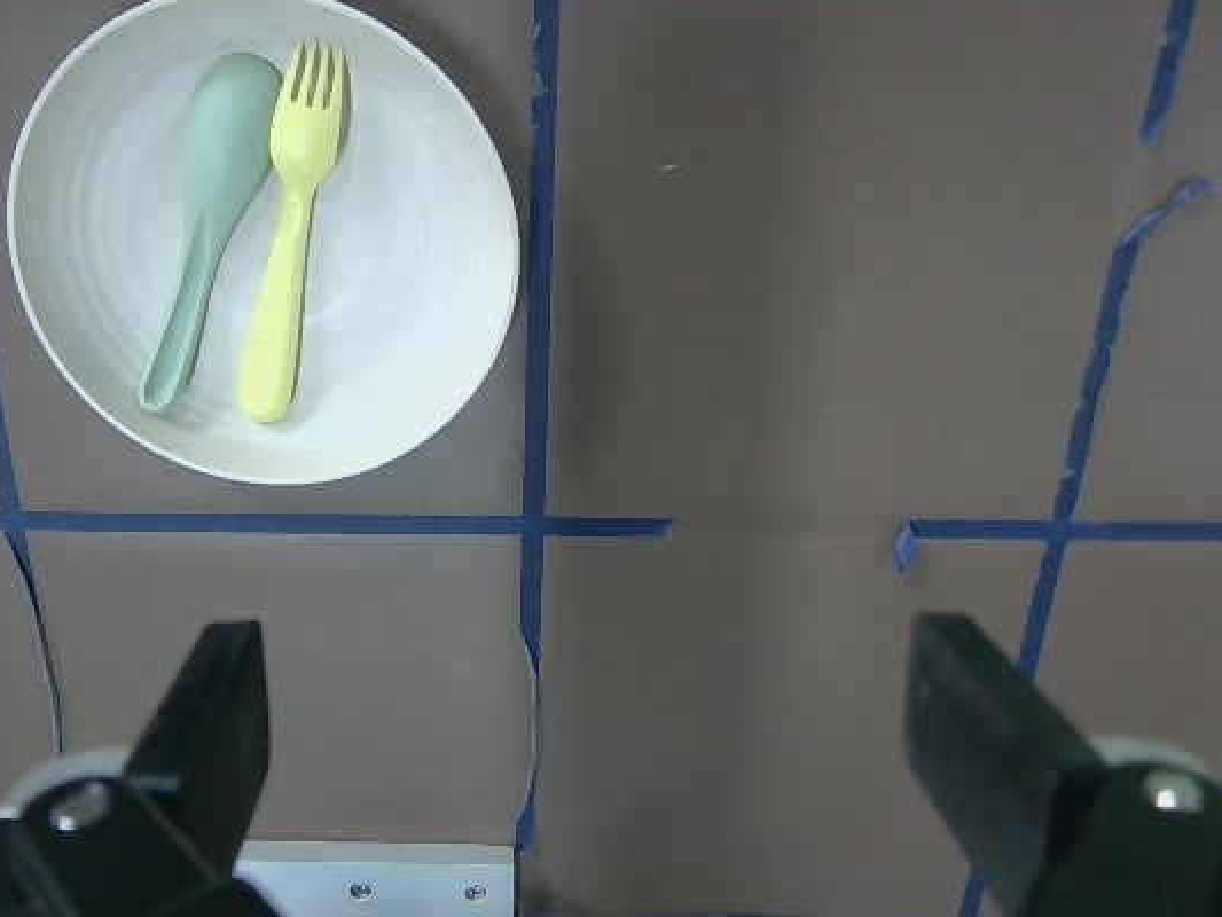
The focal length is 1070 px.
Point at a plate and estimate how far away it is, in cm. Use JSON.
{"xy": [413, 241], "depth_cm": 43.4}
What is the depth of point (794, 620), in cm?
50.3
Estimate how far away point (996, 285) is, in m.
0.441
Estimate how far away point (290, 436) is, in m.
0.456
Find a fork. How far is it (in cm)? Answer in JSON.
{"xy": [308, 122], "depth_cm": 40.2}
